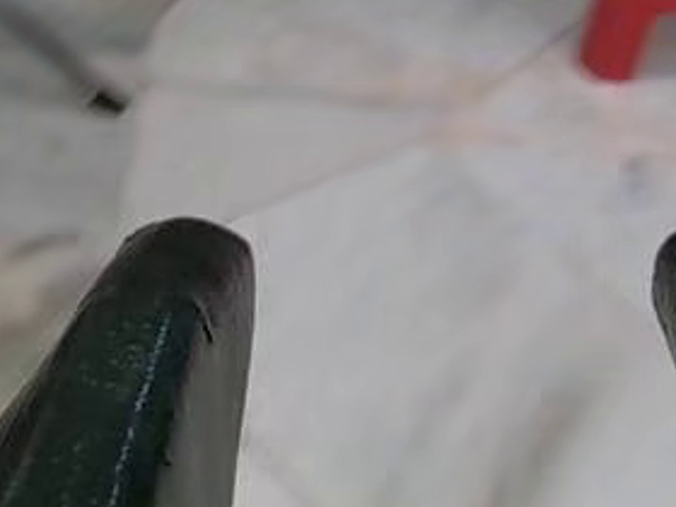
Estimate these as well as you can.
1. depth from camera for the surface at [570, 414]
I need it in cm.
79.7 centimeters
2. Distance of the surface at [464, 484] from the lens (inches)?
30.6 inches
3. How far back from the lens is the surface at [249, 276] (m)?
0.101 meters
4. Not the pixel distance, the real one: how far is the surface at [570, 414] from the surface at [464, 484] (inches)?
4.1 inches
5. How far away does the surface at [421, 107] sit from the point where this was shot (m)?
0.982 meters
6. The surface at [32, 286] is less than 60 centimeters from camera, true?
no
